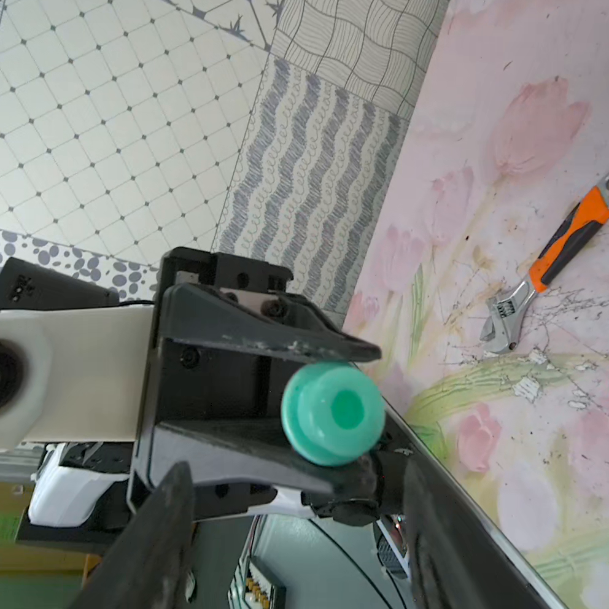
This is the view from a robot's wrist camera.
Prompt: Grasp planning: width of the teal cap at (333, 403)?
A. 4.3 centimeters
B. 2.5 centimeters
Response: B

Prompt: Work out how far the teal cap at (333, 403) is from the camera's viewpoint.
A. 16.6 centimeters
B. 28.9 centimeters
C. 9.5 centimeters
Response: C

